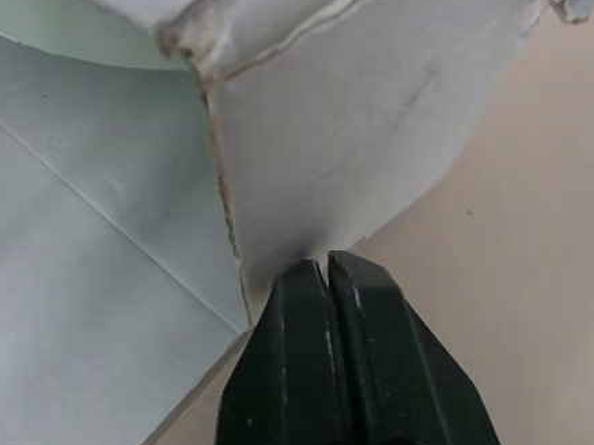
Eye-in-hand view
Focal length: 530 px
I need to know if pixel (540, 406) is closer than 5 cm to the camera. no
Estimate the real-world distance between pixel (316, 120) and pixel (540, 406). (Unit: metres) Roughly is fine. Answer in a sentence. A string stretched from pixel (316, 120) to pixel (540, 406) would measure 0.09 m.
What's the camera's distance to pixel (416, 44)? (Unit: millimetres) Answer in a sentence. The range from the camera to pixel (416, 44) is 67 mm.
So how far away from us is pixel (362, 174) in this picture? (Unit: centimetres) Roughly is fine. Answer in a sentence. Pixel (362, 174) sits 9 cm from the camera.
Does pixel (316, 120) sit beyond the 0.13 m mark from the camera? no
